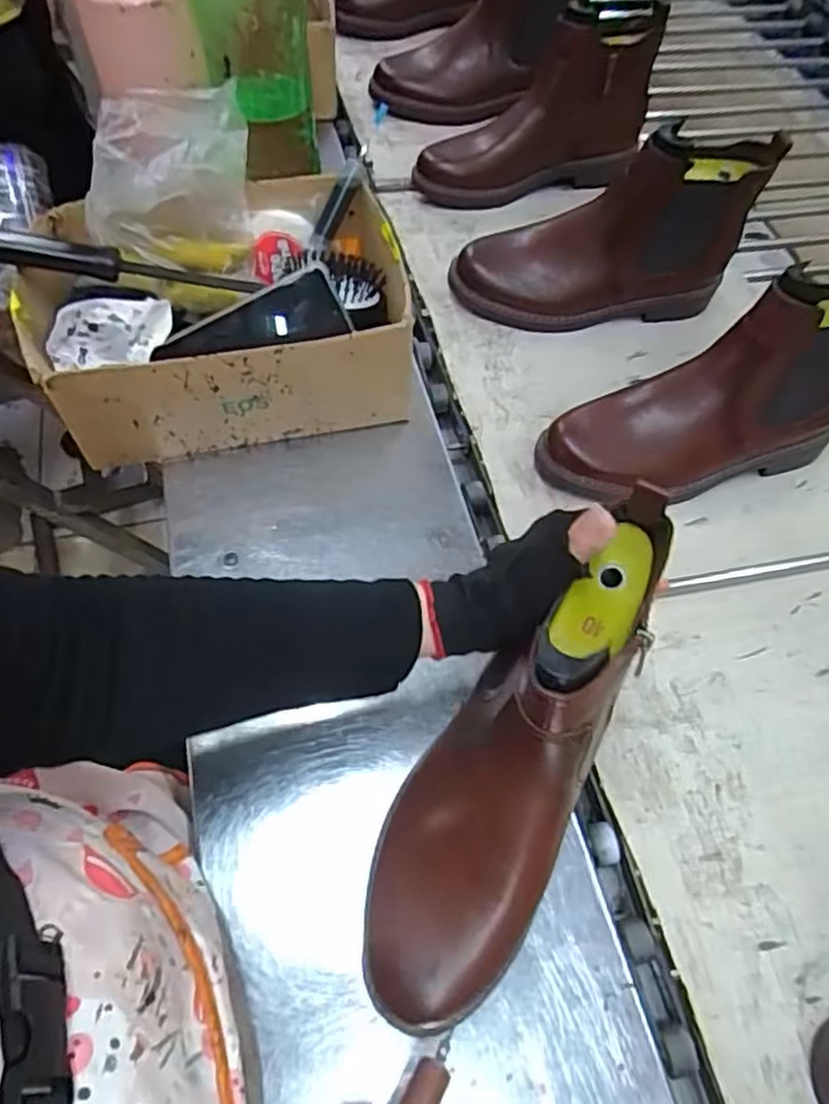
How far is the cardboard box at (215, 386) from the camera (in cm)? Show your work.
Opposite edges: (20, 353), (408, 286)
Physical size ≈ 32.7 cm
Size in the image = √((408 - 20)² + (353 - 286)²) = 394 px
Focal length ≈ 710 px
Depth = focal length · physical size / size in the image = 710 · 32.7 / 394 = 58.9 cm
